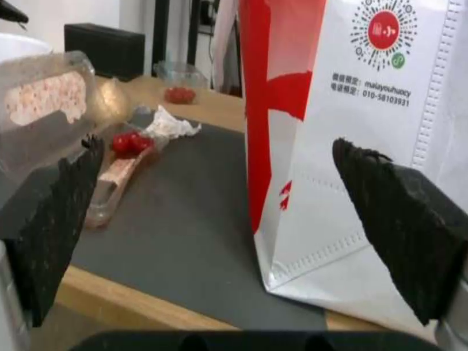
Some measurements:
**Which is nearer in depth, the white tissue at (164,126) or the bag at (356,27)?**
The bag.

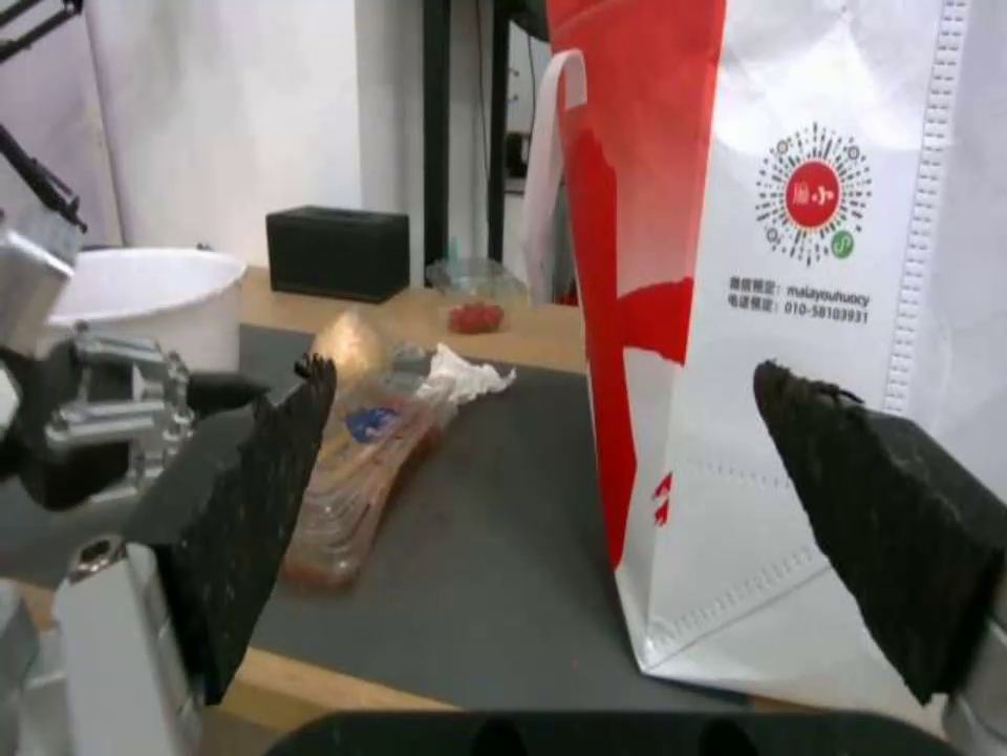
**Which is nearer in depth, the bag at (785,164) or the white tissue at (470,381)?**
The bag.

